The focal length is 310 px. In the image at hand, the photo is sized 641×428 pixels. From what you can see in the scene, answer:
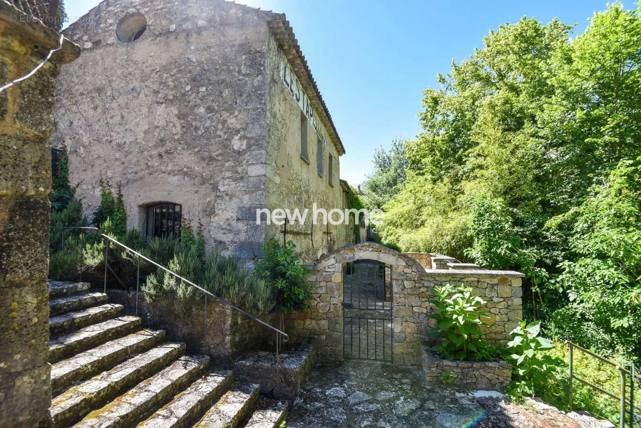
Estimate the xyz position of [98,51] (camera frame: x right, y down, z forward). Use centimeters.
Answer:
(-503, -368, 710)

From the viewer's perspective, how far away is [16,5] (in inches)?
88.4

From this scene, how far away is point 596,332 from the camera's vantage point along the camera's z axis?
286 inches

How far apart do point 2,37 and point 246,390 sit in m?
4.12

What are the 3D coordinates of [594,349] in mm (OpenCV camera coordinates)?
(6197, 3059, 7113)

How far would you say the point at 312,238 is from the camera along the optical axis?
9.53 metres

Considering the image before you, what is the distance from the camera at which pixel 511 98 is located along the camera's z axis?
12.0 m

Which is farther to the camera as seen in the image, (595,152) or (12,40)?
(595,152)

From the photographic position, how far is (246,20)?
6227 millimetres

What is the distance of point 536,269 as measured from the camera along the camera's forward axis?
28.3ft

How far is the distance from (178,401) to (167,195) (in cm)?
426

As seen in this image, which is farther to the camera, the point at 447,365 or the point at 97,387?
the point at 447,365

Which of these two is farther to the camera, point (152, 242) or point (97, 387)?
point (152, 242)

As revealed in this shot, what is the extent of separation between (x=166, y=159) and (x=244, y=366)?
14.6 feet

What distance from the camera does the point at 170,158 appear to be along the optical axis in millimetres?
6535

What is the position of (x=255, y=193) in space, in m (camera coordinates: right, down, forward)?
(-1.25, -0.40, 6.04)

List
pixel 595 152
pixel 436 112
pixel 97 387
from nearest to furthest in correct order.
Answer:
pixel 97 387, pixel 595 152, pixel 436 112

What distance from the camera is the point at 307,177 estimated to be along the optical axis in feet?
30.2

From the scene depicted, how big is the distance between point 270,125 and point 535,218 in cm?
815

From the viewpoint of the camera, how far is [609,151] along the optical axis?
8.73 metres

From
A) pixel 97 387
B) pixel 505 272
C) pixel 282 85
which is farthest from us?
pixel 282 85

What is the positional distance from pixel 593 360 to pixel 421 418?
512 cm

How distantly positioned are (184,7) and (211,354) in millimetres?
6804
